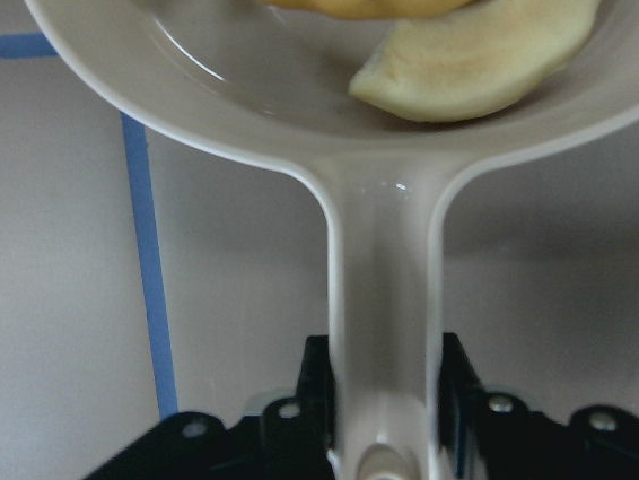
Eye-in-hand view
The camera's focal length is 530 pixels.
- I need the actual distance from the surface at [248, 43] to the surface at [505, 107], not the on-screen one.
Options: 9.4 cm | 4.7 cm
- 9.4 cm
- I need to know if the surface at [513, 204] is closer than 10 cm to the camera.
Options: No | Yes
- No
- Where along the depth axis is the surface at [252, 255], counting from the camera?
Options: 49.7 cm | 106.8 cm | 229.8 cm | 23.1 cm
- 23.1 cm
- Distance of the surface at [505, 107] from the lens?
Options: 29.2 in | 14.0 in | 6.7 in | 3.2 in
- 6.7 in
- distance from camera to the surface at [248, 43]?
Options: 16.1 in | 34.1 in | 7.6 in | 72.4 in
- 7.6 in
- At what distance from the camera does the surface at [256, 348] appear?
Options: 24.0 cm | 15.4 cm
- 24.0 cm
